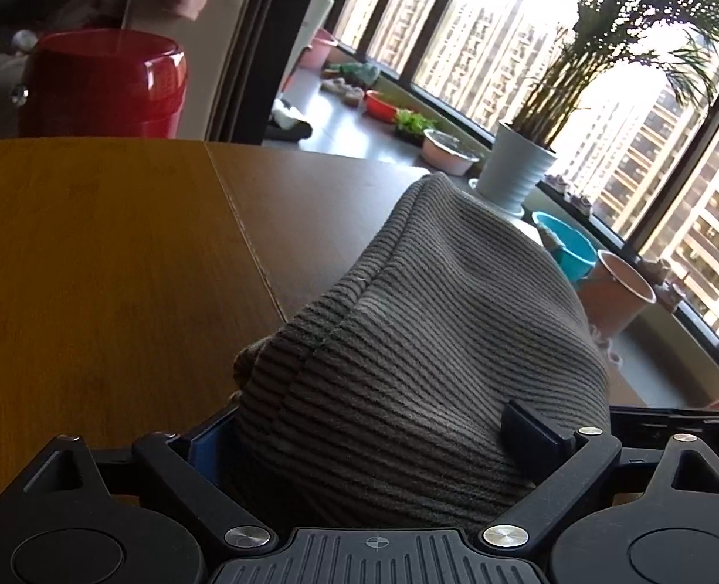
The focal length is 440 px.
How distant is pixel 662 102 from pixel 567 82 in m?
0.497

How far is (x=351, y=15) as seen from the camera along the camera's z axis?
347.1cm

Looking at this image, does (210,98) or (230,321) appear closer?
(230,321)

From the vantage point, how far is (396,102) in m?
2.881

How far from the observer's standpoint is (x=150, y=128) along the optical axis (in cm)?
52.5

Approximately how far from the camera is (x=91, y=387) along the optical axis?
0.158 metres

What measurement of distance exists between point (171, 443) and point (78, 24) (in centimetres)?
94.1

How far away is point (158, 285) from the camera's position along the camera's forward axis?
219 millimetres

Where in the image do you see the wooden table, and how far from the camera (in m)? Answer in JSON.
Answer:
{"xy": [51, 268], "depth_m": 0.195}

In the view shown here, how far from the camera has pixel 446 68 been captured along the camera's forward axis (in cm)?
271.8

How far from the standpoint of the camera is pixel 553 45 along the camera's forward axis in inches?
80.72

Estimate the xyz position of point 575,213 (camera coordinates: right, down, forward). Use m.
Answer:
(1.085, -0.406, 2.010)

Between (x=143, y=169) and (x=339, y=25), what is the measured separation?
13.589ft

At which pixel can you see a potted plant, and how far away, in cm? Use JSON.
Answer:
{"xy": [514, 169], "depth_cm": 187.7}

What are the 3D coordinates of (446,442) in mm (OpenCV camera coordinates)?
(24, 41, 115)

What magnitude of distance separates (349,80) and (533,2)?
5.042 ft

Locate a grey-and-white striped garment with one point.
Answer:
(420,327)

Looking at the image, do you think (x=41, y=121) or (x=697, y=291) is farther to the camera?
(x=697, y=291)

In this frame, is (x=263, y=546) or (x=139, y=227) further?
(x=139, y=227)

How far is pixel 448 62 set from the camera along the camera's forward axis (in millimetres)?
2698
